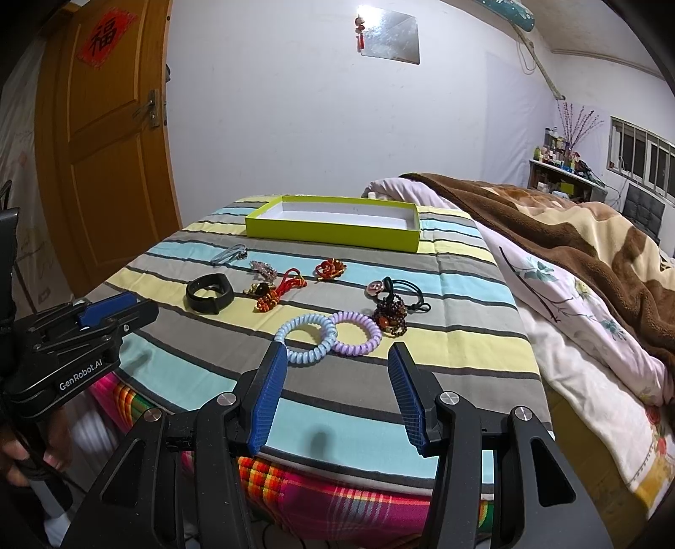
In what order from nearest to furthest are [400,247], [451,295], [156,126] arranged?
[451,295] → [400,247] → [156,126]

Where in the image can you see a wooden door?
[106, 148]

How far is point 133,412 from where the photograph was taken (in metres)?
0.144

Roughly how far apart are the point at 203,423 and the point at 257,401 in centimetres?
2.0

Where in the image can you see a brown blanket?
[570, 228]

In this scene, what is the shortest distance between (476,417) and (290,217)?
48.3cm

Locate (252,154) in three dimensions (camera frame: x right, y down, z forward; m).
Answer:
(-0.461, -0.708, 1.247)

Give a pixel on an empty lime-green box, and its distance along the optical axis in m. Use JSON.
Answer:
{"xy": [333, 233], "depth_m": 0.377}

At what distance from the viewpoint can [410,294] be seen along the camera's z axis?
0.280 meters

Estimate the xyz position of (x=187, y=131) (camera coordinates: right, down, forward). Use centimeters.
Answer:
(-81.1, -82.8, 106.9)

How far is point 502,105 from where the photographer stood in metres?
1.365

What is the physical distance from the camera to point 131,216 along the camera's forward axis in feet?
3.089

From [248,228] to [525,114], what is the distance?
8.114ft

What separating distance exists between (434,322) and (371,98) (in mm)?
1485

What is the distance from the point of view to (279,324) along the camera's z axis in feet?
0.785

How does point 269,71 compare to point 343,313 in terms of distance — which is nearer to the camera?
point 343,313

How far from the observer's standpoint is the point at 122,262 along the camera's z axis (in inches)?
41.56

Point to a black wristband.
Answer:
(210, 292)

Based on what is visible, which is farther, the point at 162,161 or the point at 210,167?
the point at 210,167

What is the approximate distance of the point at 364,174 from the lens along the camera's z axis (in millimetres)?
1471

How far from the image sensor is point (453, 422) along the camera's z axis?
0.211 ft
